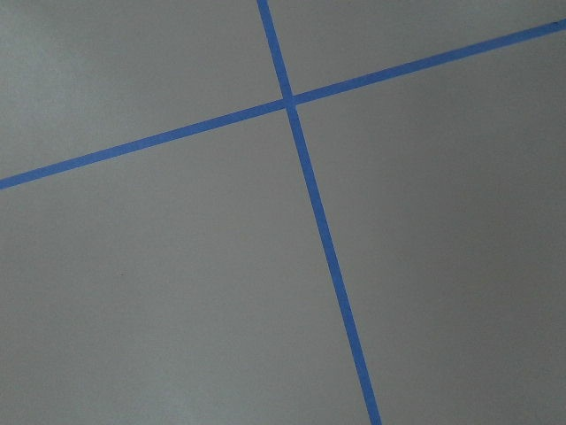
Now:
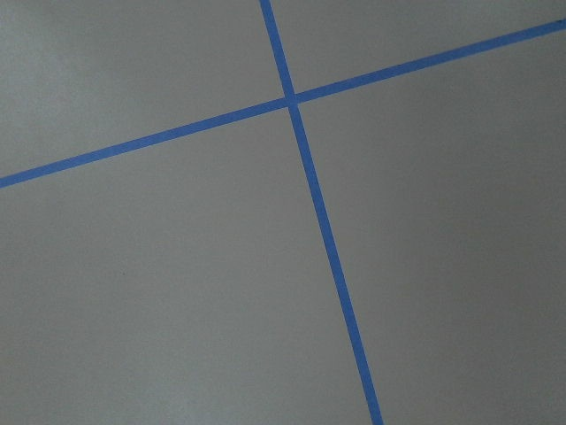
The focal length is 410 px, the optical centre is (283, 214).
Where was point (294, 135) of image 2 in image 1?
[293, 137]
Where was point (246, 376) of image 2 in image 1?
[245, 377]
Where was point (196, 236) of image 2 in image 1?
[195, 237]
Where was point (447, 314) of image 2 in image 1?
[445, 315]
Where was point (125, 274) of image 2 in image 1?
[124, 275]
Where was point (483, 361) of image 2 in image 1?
[481, 362]
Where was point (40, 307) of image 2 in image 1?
[40, 308]
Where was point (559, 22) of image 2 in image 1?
[557, 23]
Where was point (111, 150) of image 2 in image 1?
[111, 151]
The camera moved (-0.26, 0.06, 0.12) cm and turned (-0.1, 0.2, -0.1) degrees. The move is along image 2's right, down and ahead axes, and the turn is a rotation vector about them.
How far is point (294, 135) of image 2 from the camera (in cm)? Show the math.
In image 1: (293, 137)
Lens distortion: small
With the camera's turn undone = (293, 137) rotated by (0.1, -0.2, 0.1) degrees = (292, 136)
Parallax in x = 292 - 294 = -2 px, too small to triangulate
Depth by eye ≈ 40.4 cm
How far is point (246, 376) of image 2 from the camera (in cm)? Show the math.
In image 1: (245, 377)
Lens distortion: small
With the camera's turn undone = (245, 377) rotated by (0.1, -0.2, 0.1) degrees = (243, 376)
Parallax in x = 243 - 246 = -3 px, too small to triangulate
Depth by eye ≈ 40.6 cm
